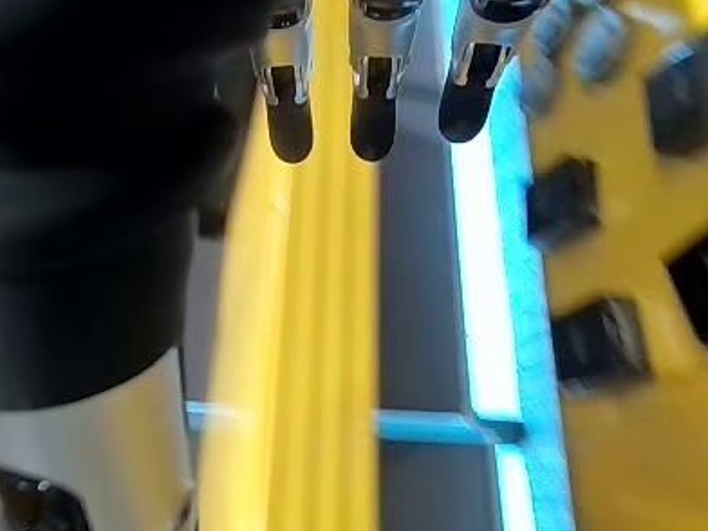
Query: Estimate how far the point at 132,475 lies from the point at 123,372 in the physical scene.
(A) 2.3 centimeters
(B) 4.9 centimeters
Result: A
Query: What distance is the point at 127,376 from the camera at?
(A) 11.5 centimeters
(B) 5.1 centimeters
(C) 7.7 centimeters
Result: C
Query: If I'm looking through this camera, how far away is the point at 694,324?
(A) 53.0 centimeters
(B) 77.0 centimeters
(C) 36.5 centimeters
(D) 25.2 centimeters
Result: A
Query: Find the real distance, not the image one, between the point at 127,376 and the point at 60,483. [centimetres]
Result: 2.3 centimeters
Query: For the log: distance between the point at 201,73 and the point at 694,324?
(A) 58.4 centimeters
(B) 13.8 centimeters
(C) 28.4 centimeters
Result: A
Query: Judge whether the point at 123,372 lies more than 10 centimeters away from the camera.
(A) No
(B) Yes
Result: A
